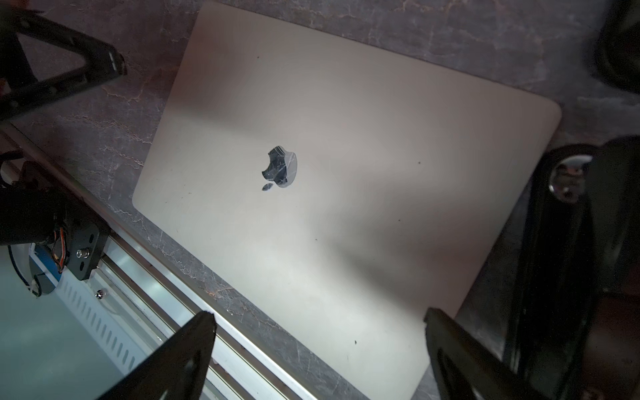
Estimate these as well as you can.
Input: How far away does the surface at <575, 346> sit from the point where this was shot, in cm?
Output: I'd say 11.4 centimetres.
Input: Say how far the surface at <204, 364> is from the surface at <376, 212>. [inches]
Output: It's about 5.1 inches.
